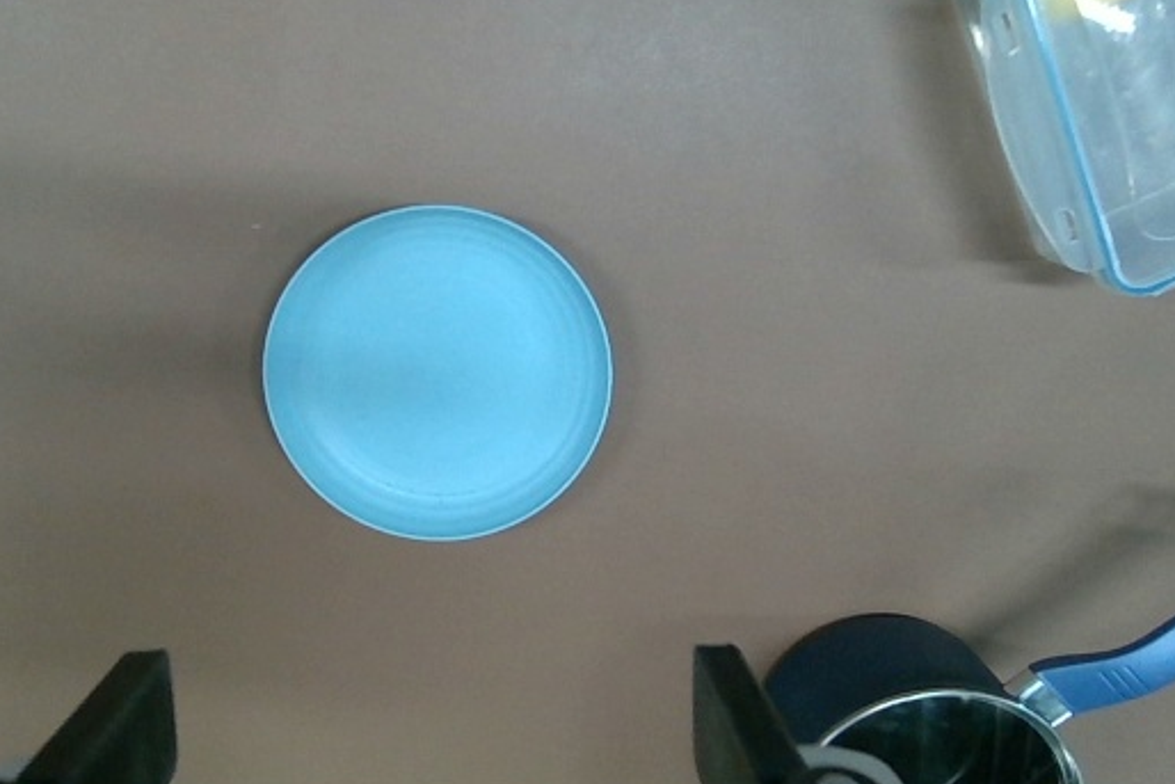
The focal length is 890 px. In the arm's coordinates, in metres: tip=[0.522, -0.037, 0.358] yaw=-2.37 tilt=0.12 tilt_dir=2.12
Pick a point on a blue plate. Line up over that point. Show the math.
Blue plate: pixel (435, 369)
Spot straight below the gripper: (486, 296)
Error right in the picture ≈ -0.030 m
Error up in the picture ≈ -0.044 m
Picture right, in the arm's axes = (cos(yaw), sin(yaw)) = (cos(-2.37), sin(-2.37)) = (-0.717, -0.697)
Picture up, in the arm's axes = (-sin(yaw), cos(yaw)) = (0.697, -0.717)
Move = error right * picture right + error up * picture up = -0.030 * (-0.717, -0.697) + (-0.044) * (0.697, -0.717) = (-0.009, 0.052) m
New position = tip + move = (0.522, -0.037) + (-0.009, 0.052) = (0.513, 0.015) m
Length of the move = sqrt((-0.009)^2 + 0.052^2) = 0.053 m
Lined up before the move (within 0.02 m)? 0.053 >= 0.02, so no
